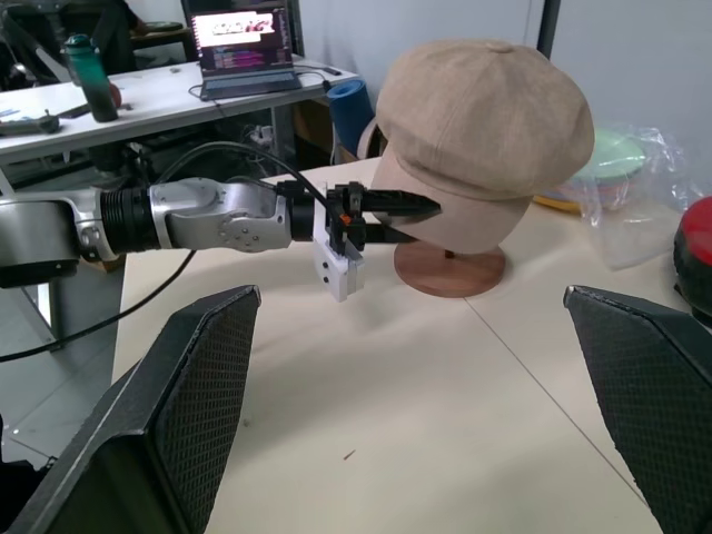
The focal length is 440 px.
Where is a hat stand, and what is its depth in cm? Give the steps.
Pixel: (448, 269)
Edge pixels: (394, 266), (502, 275)
Size in pixels = sqrt((502 - 394)^2 + (275 - 266)^2) = 108 px
Physical size ≈ 13.3 cm
Distance from the camera = focal length * physical size / size in pixels = 440 * 13.3 / 108 = 54.2 cm
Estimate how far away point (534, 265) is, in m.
0.561
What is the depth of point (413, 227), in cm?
43.7
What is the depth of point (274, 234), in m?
0.397
